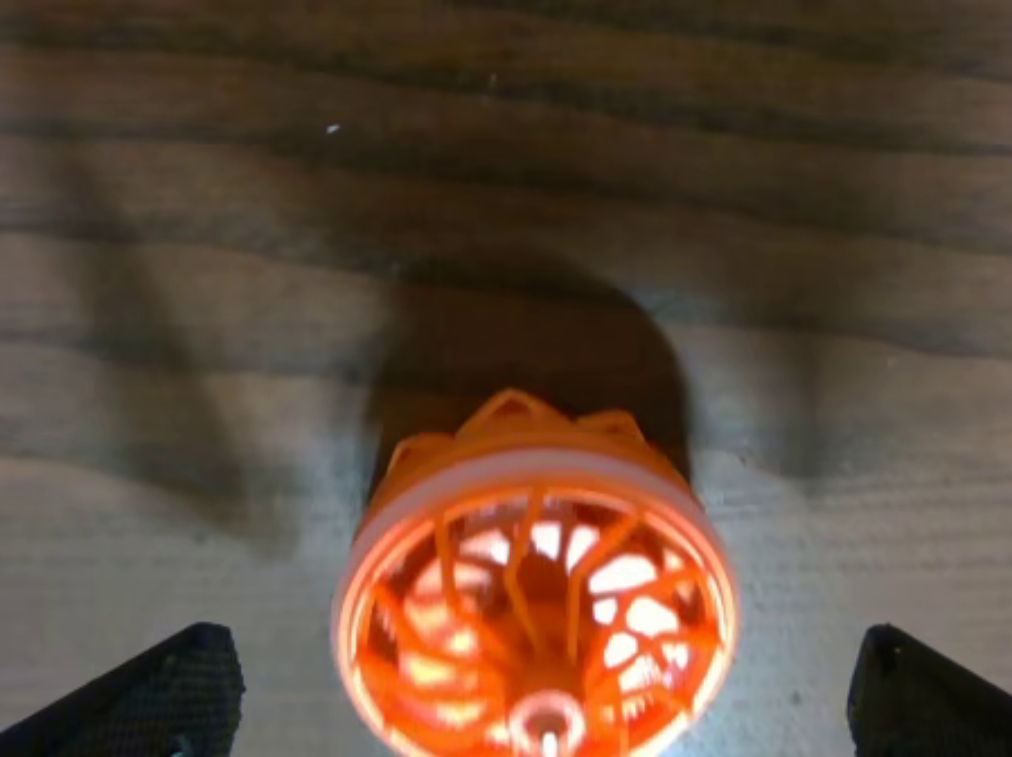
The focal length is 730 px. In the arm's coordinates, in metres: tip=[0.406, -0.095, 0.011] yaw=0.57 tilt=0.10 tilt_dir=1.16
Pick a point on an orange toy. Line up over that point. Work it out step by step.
Orange toy: pixel (535, 609)
Where the gripper would land: (524, 665)
Offset right in the image ≈ 0.001 m
Offset up in the image ≈ 0.013 m
Image right, in the arm's axes = (cos(yaw), sin(yaw)) = (cos(0.57), sin(0.57)) = (0.842, 0.540)
Image up, in the arm's axes = (-sin(yaw), cos(yaw)) = (-0.540, 0.842)
Move = offset right × image right + offset up × image up = 0.001 × (0.842, 0.540) + 0.013 × (-0.540, 0.842) = (-0.006, 0.011) m
New position = tip + move = (0.406, -0.095) + (-0.006, 0.011) = (0.400, -0.084) m
Distance to move = √((-0.006)² + 0.011²) = 0.013 m
Lined up already (within 0.02 m)? 0.013 < 0.02, so yes
